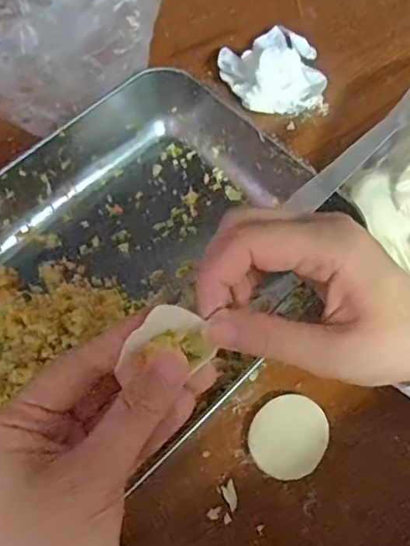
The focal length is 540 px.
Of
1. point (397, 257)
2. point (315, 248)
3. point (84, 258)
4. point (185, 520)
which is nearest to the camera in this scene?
point (315, 248)

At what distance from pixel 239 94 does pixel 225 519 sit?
0.300 metres

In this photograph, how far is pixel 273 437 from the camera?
30.2 centimetres

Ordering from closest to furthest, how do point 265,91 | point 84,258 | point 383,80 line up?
point 84,258
point 265,91
point 383,80

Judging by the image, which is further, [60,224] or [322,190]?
[60,224]

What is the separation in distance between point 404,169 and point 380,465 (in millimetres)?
189

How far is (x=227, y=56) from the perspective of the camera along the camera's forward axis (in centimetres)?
42.7

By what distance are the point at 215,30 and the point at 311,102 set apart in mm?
113

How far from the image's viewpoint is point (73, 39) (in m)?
0.379

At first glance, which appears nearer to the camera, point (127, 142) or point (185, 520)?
point (185, 520)

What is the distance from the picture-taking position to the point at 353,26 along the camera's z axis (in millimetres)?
468

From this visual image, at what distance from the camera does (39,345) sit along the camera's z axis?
0.289m

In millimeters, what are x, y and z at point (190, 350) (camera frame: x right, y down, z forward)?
(-6, 35, 238)

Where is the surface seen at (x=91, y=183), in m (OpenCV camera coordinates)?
(-0.080, -0.063, 0.392)

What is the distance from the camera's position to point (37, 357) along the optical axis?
0.289 m

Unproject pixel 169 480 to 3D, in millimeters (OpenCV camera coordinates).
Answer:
(-21, 120, 304)

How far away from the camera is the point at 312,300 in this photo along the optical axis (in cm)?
24.5

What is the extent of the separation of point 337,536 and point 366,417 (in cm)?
7.2

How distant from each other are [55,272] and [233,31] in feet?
0.845

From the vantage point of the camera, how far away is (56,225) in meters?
0.378

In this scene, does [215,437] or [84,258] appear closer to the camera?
[215,437]

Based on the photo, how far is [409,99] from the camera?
37.6 cm

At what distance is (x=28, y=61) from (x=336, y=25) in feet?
0.842
